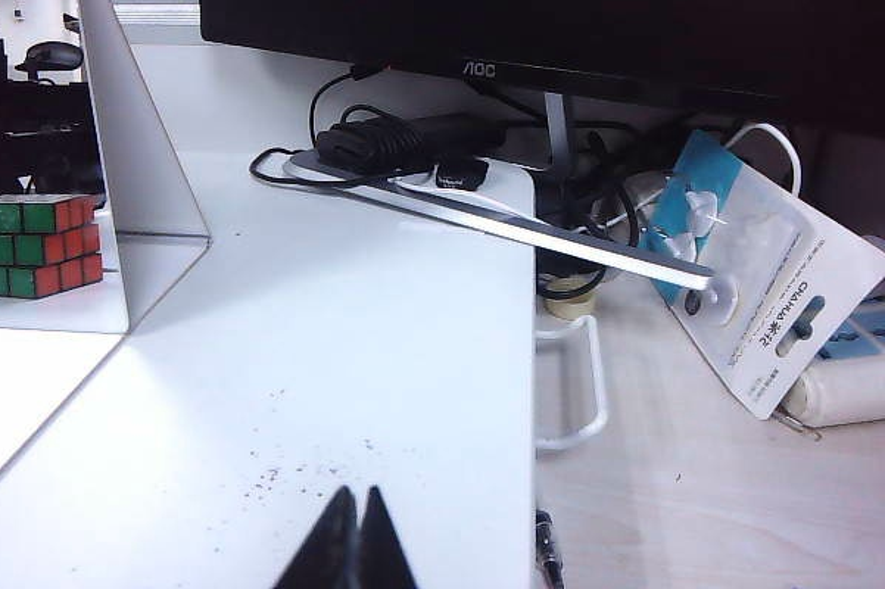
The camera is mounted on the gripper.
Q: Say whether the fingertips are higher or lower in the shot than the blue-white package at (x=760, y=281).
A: lower
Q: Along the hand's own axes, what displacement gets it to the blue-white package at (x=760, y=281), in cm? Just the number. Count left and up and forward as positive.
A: (-19.6, -14.2, +25.4)
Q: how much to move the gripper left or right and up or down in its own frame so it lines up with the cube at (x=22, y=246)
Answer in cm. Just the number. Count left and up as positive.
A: (+21.1, -11.4)
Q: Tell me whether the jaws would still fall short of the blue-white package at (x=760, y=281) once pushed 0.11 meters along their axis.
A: yep
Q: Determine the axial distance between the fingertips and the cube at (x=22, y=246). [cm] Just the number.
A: 23.9
